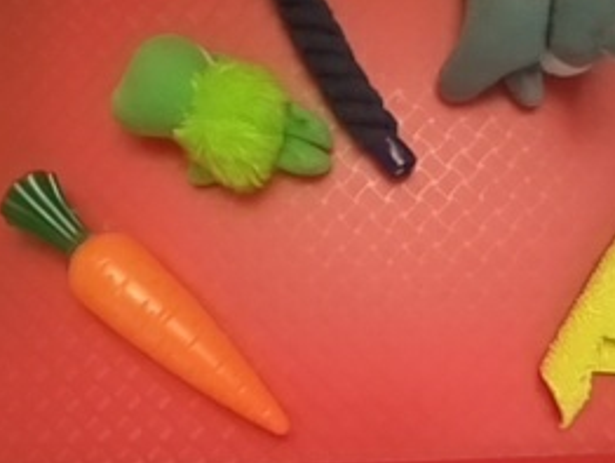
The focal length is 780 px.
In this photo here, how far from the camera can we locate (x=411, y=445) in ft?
0.917

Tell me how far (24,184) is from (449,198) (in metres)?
0.156

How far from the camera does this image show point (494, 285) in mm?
287

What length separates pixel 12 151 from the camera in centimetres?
31.3

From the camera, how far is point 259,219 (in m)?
0.299

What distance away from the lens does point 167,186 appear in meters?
0.304

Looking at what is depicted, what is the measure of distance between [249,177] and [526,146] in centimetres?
10.6

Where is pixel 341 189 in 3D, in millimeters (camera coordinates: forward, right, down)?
(298, 13, -16)

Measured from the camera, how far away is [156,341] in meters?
0.278

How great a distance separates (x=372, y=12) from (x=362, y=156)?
57 millimetres

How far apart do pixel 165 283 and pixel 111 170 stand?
0.054 meters

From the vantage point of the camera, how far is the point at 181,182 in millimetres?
304

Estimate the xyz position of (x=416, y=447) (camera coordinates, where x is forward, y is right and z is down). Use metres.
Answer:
(0.279, 0.039, 0.079)

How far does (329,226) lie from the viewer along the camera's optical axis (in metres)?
0.296

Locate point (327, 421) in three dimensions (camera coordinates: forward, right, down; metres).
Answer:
(0.284, 0.007, 0.070)

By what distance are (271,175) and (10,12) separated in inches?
4.83

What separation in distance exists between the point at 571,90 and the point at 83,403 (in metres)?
0.221

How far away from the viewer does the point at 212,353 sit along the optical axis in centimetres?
27.6
